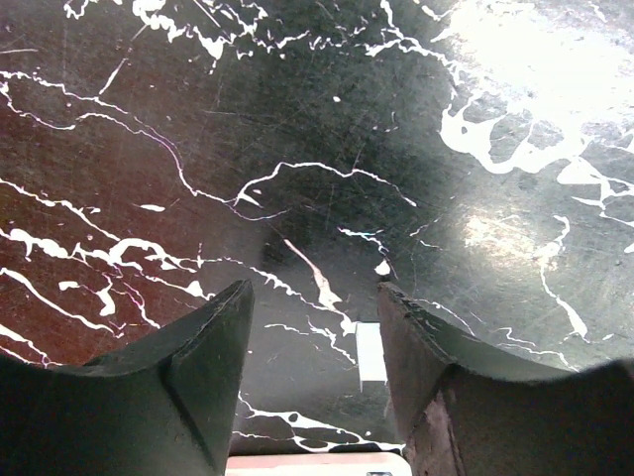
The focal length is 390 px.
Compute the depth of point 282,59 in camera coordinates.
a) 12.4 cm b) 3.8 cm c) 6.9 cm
a)
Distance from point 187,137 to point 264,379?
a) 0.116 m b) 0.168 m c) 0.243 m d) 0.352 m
a)
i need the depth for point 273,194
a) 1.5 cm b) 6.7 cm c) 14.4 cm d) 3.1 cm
c)
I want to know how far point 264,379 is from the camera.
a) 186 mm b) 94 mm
a)
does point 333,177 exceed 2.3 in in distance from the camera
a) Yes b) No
a)
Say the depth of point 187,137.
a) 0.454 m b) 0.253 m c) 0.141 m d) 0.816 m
c)
